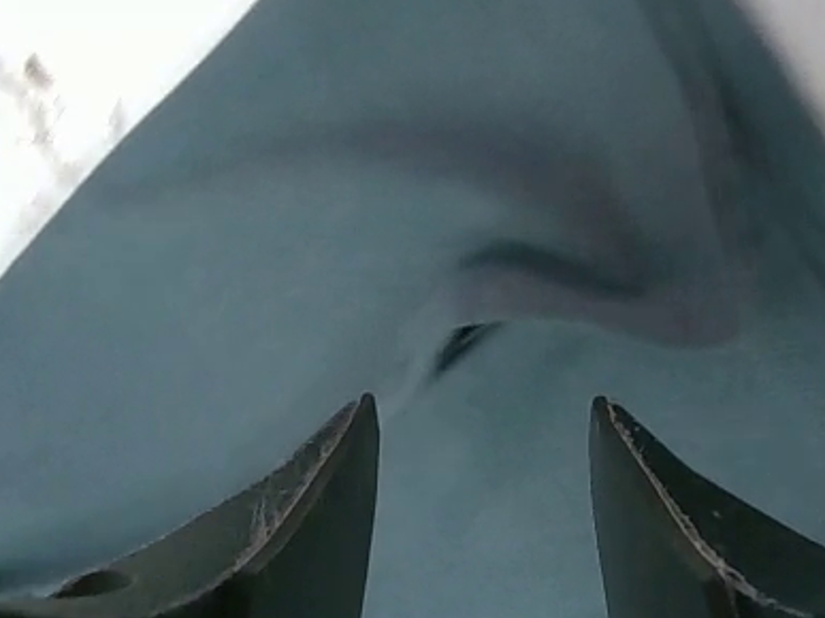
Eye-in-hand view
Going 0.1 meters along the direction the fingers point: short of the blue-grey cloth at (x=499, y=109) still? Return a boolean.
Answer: False
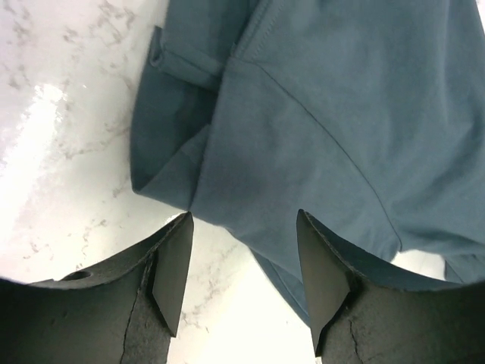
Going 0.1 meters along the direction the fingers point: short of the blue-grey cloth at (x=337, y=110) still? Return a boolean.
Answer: False
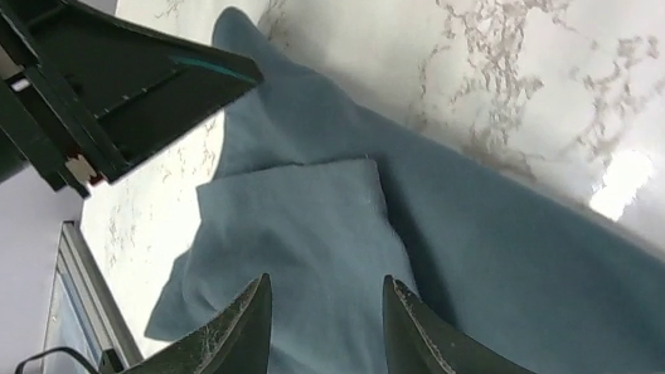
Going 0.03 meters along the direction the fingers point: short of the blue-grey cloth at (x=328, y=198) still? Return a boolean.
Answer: True
